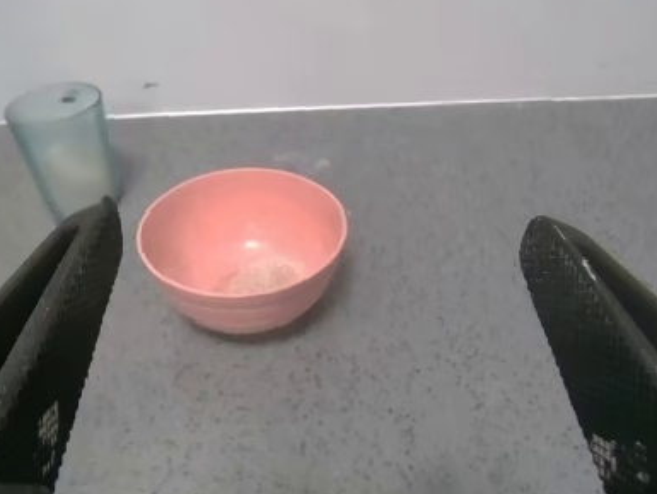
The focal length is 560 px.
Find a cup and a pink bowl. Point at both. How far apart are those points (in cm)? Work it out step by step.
Cup: at (62, 142), depth ≈ 47.4 cm
Pink bowl: at (241, 250), depth ≈ 46.2 cm
Gap across the image ≈ 18.0 cm
Depth gap = 47.4 - 46.2 = 1.2 cm
Straight-line distance = √(gap across the image² + depth gap²) = √(18.0² + 1.2²) = 18.0 cm
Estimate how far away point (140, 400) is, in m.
0.37
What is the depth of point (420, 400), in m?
0.36
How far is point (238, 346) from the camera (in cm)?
40.2
